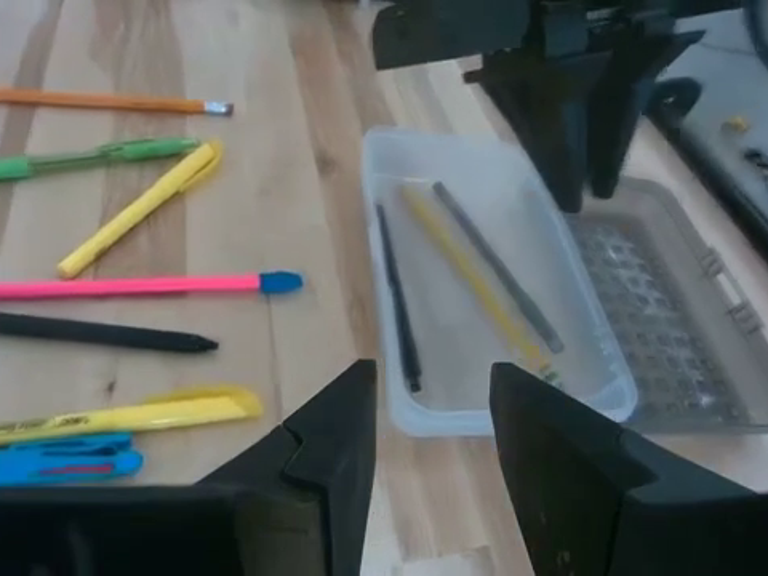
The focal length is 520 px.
gripper centering move for the orange pencil @ (68, 98) (cm):
left: 22.2, up: 5.5
the grey pencil @ (496, 268) lateral side relative to the gripper:
right
forward reach from fingertips to the grey pencil @ (496, 268) (cm):
23.6
